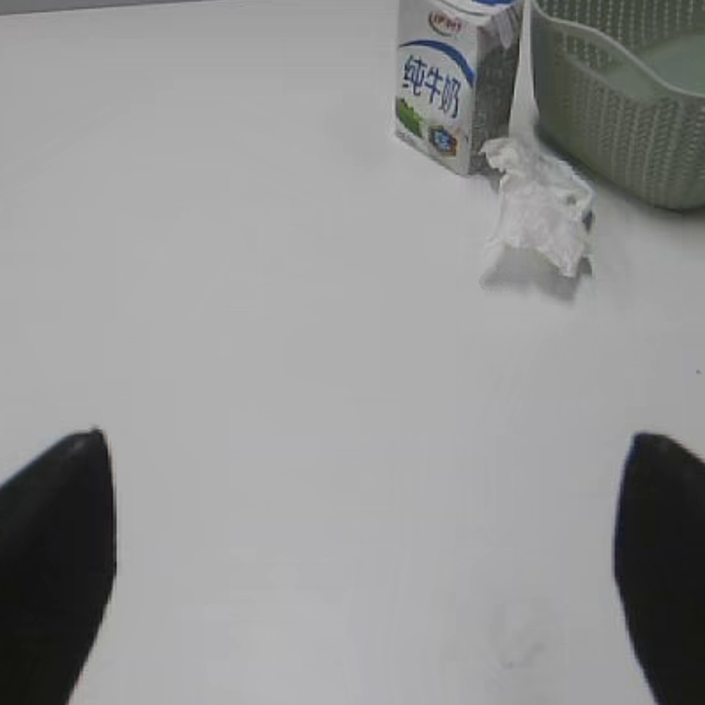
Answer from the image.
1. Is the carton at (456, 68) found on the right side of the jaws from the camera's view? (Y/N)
Y.
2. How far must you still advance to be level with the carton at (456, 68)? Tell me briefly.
The gripper's remaining advance to be level with the carton at (456, 68) is 0.400 m.
